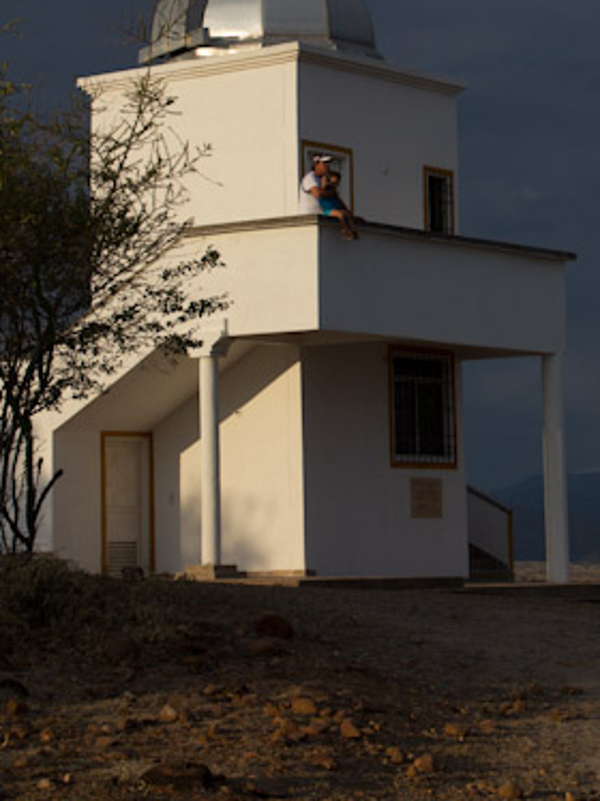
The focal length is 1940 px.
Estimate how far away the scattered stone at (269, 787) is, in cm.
969.5
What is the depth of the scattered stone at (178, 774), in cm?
955.5
